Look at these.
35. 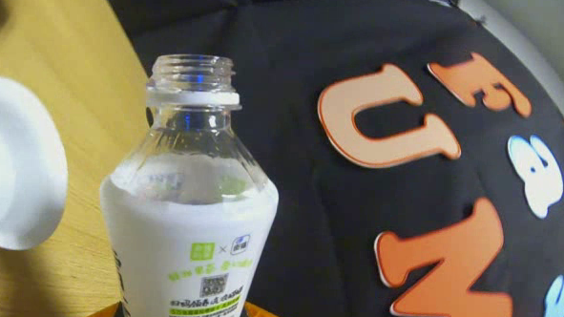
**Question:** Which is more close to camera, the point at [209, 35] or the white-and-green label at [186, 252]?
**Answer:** The white-and-green label at [186, 252].

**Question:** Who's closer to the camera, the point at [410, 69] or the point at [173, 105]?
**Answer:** The point at [173, 105].

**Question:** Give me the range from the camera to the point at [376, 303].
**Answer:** 48 cm.

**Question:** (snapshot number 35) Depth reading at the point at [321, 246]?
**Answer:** 55 cm.

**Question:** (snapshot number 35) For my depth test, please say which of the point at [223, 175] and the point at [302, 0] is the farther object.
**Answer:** The point at [302, 0].

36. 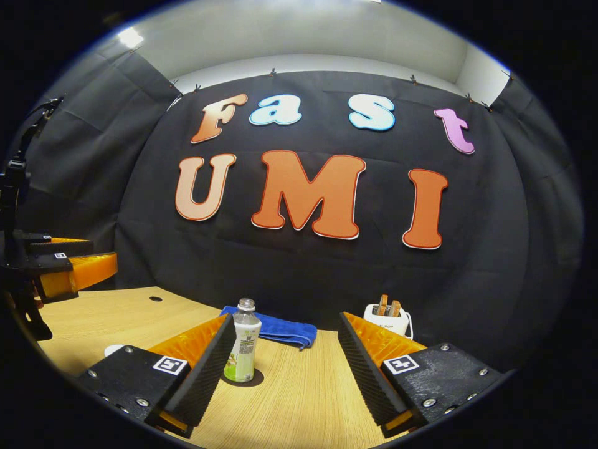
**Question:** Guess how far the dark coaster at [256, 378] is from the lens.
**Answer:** 29 cm.

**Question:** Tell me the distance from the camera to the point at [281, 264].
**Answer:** 64 cm.

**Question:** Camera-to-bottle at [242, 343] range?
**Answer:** 27 cm.

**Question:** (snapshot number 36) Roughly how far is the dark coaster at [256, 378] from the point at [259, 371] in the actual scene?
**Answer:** 3 cm.

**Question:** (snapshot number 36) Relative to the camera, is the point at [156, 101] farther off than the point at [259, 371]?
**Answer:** Yes.

